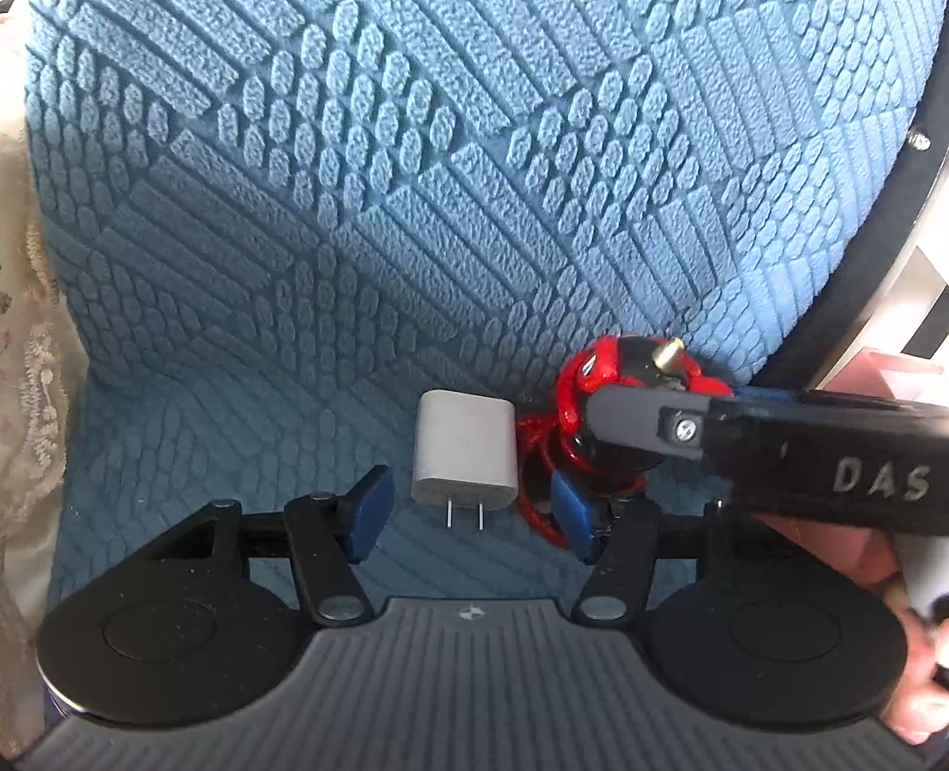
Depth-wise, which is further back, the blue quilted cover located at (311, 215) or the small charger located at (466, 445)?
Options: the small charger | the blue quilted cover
the small charger
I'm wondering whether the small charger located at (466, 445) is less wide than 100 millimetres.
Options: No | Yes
Yes
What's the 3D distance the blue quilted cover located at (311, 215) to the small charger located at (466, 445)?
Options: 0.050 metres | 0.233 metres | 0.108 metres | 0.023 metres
0.108 metres
